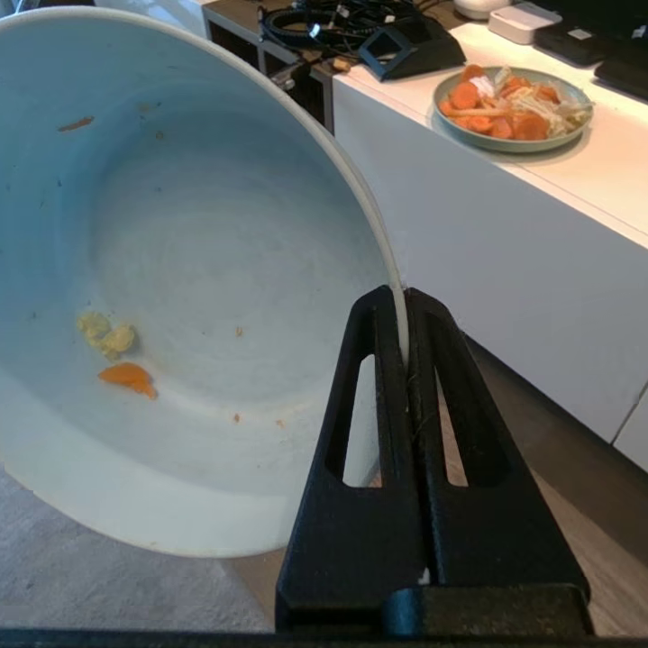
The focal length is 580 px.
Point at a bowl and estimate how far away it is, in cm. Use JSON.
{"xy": [472, 138], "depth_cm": 69.1}
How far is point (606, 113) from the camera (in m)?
0.757
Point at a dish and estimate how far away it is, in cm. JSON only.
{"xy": [528, 114], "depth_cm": 68.4}
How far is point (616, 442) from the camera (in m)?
0.771
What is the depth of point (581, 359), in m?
0.743
